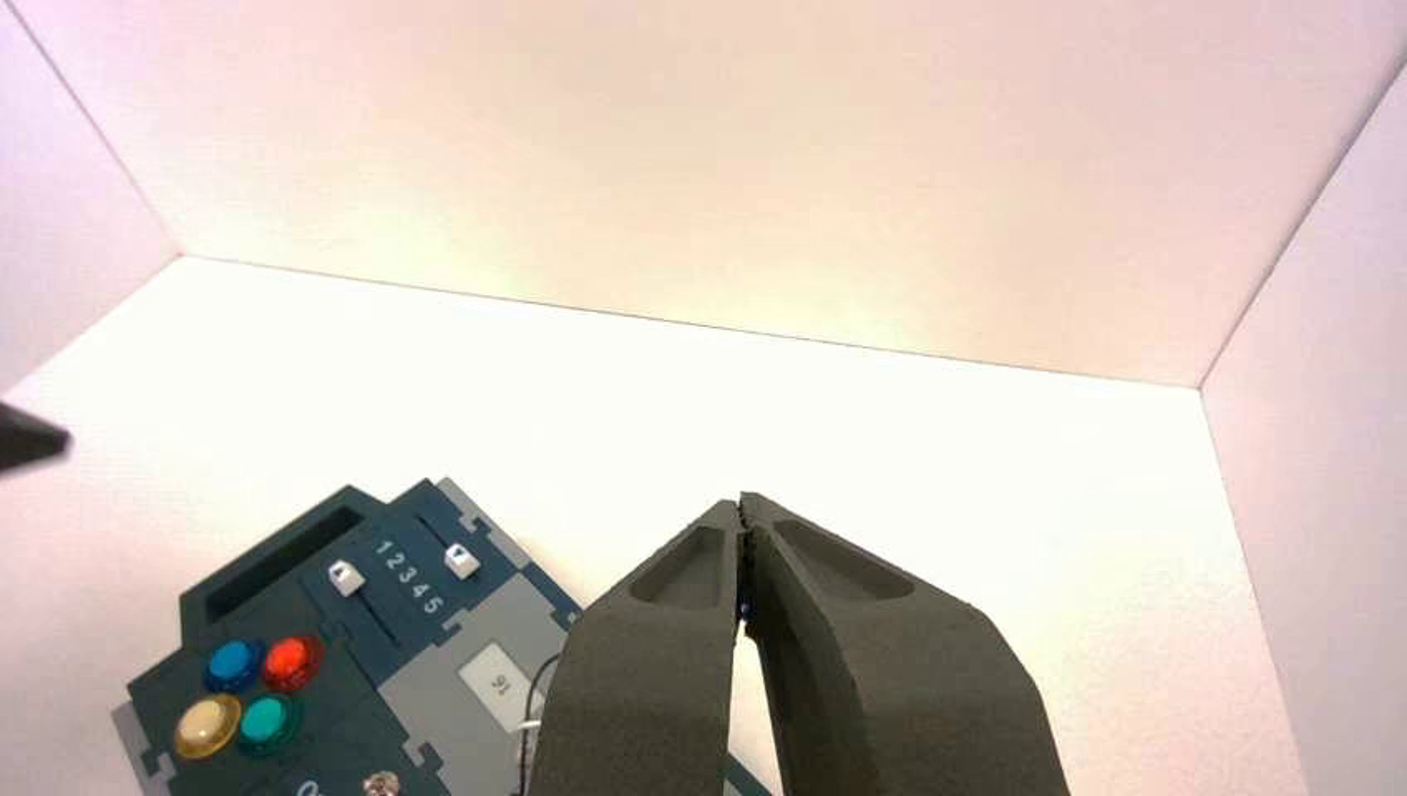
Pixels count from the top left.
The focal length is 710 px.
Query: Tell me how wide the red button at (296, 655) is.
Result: approximately 3.0 centimetres
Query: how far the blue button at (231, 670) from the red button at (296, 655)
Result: approximately 3.7 centimetres
